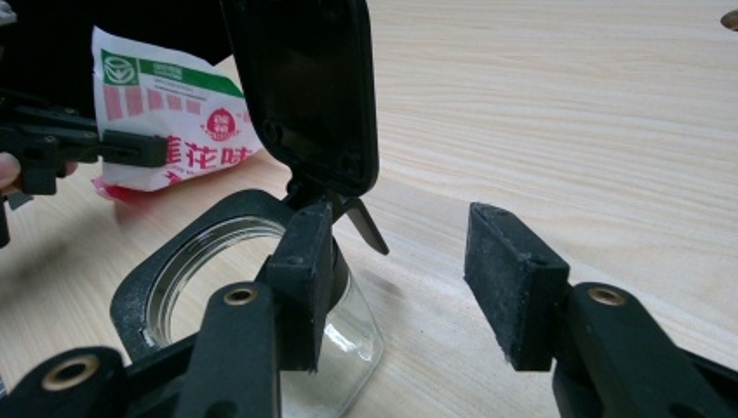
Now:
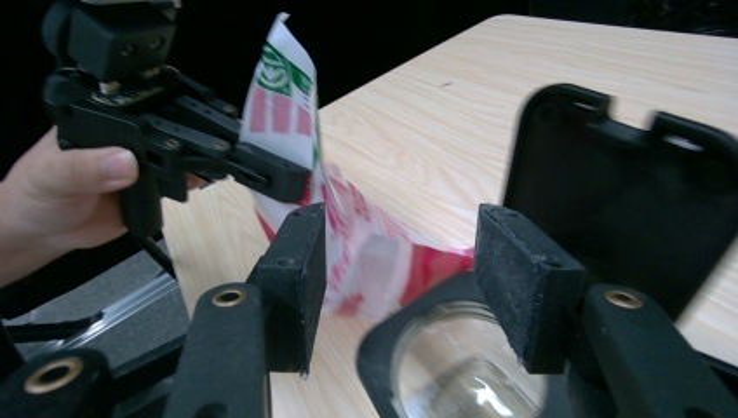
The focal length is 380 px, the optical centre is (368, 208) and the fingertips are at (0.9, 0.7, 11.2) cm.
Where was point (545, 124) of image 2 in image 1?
[241, 9]
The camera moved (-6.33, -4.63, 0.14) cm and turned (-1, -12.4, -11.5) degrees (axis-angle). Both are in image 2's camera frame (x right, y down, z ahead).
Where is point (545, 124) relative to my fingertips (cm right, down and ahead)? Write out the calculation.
Same point in image 1: (241, 9)
Lens distortion: small
Without the rotation = (241, 9) rotated by (1, 12.4, 11.5) degrees = (367, -5)
Parallax in x = 367 − 545 = -178 px
Pixels from centre = 367 − 368 = -1 px
Depth = (focal length × move right − pixels from centre × move ahead) / parallax = (380 × (-6.33) − (-1) × 0.14) / (-178) = (-2405.4 − (-0.14)) / (-178) = -2405.26 / (-178) = 13.5 cm
Right of the camera = (x − centre x) × depth / focal length = (545 − 368) × 13.5 / 380 = 6.3 cm
Down from the camera = (y − centre y) × depth / focal length = (124 − 208) × 13.5 / 380 = -3.0 cm
From the fingertips = (right, down, depth) − fingertips = (6.3, -3.0, 13.5) − (0.9, 0.7, 11.2) = (5.4, -3.7, 2.3) cm
Between the fingers? no
